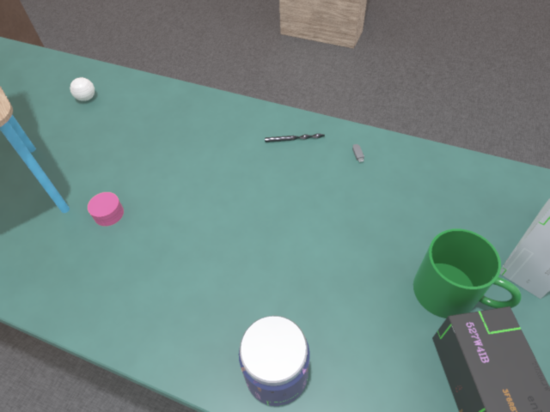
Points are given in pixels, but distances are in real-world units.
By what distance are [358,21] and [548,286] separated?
1.705 meters

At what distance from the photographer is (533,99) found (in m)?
1.799

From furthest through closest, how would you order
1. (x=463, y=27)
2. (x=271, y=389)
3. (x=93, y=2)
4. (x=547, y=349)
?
1. (x=93, y=2)
2. (x=463, y=27)
3. (x=547, y=349)
4. (x=271, y=389)

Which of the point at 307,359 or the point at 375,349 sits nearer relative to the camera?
the point at 307,359

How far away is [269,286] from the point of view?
597 millimetres

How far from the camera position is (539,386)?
440mm

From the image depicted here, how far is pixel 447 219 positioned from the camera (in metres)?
0.651

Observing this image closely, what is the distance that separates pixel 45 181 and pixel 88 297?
0.587 ft

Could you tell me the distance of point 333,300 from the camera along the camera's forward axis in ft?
1.905

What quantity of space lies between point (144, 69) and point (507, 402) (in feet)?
6.477

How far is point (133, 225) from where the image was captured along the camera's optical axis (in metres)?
0.666

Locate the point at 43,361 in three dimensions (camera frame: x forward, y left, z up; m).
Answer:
(1.232, 0.654, -0.441)

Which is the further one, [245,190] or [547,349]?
[245,190]

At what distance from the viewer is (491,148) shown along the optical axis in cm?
164.7

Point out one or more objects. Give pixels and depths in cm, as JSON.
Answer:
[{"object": "mug", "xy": [462, 268], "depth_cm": 58.9}, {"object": "cylinder", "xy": [106, 209], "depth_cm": 65.4}, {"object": "ball", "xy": [82, 89], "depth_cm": 81.1}]

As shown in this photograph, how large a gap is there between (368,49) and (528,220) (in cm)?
159.1

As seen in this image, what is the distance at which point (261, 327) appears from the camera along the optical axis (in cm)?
46.2

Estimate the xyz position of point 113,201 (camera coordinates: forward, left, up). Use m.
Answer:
(0.662, 0.245, 0.007)
